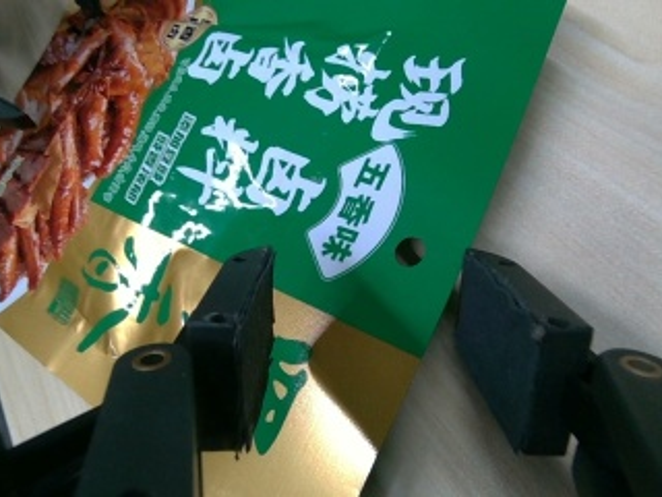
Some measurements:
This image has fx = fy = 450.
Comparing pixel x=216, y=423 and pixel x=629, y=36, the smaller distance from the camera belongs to pixel x=216, y=423.
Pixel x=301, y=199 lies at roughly 14 centimeters from the camera.
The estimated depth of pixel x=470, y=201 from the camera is 12 centimeters.
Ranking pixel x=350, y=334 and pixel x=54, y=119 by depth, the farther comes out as pixel x=54, y=119.
